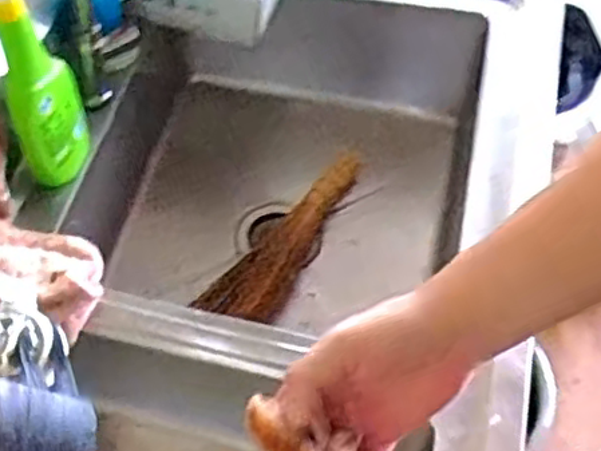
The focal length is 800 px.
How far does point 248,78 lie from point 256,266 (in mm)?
327

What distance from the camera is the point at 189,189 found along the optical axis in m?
1.256

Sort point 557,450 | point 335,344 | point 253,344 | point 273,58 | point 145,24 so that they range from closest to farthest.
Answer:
1. point 335,344
2. point 253,344
3. point 145,24
4. point 273,58
5. point 557,450

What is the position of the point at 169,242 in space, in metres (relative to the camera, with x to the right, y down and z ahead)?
(-0.187, 0.024, 1.130)

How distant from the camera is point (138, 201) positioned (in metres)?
1.210

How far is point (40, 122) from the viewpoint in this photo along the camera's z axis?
791mm

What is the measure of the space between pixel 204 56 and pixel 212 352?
0.562 m

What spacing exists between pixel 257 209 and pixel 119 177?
248 mm

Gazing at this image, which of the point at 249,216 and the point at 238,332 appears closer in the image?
the point at 238,332

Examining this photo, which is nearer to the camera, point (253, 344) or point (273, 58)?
point (253, 344)

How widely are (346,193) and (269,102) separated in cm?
19.4

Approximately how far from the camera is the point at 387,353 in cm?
50.7

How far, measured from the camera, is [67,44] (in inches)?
34.20

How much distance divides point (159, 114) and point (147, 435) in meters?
0.528

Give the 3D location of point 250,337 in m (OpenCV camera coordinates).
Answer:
(-0.049, 0.108, 0.774)

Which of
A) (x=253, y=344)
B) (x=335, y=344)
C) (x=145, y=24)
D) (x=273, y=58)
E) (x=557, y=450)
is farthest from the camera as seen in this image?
(x=557, y=450)

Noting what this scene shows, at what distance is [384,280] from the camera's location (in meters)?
1.106

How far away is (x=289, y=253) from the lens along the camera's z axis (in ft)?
3.535

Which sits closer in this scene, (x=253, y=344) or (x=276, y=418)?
(x=276, y=418)

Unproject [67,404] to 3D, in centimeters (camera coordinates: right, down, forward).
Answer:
(-16.1, 12.4, 53.4)

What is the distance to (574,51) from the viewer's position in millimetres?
1430

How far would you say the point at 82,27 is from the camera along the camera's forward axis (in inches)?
34.20

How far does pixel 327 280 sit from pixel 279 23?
1.215 feet
